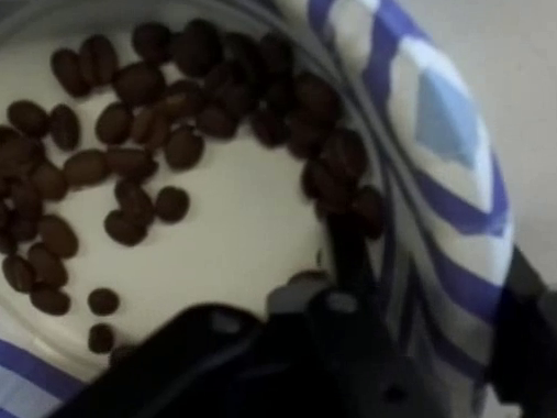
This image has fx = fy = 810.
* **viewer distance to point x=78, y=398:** 103 mm.
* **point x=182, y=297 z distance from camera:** 187 mm.
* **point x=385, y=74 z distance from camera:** 122 mm.
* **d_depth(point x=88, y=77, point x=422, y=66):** 44 mm.
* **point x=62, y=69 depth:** 166 mm.
